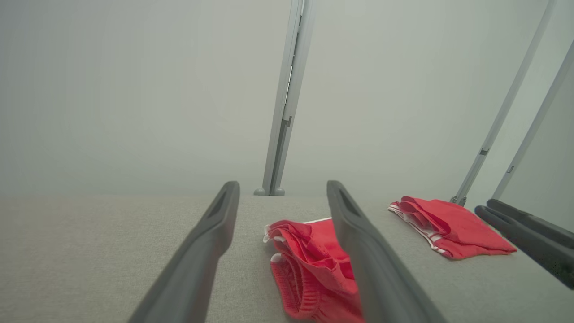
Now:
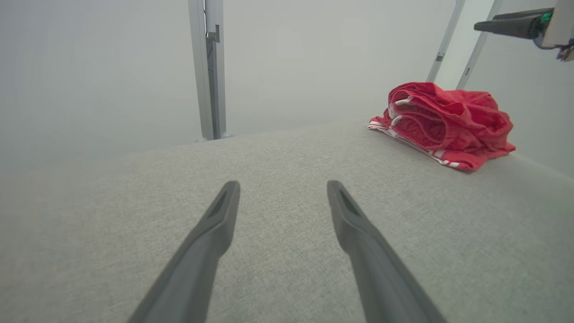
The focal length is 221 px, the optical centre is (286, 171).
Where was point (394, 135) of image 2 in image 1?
[406, 219]
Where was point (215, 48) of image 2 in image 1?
[286, 130]
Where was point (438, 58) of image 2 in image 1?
[483, 152]
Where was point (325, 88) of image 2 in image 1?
[366, 165]
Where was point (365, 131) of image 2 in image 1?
[384, 211]
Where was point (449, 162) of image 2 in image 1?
[438, 248]
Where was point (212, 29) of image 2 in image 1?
[286, 118]
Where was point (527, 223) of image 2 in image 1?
[478, 303]
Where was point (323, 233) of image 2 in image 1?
hidden
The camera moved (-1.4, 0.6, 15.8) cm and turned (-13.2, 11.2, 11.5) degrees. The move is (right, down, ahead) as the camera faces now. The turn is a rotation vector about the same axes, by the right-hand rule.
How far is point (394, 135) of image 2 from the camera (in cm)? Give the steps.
In image 1: (406, 219)
Lens distortion: small
Without the rotation = (406, 219) rotated by (13.2, -11.2, -11.5) degrees = (355, 147)
Parallax in x = 355 − 394 = -39 px
Pixels from centre = 355 − 286 = 69 px
Depth = (focal length × move right − pixels from centre × move ahead) / parallax = (221 × (-1.4) − 69 × 15.8) / (-39) = (-309.4 − 1090.2) / (-39) = -1399.6 / (-39) = 35.9 cm
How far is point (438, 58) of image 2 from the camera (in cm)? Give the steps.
In image 1: (483, 152)
Lens distortion: too large to triangulate
Depth ≈ 100.3 cm
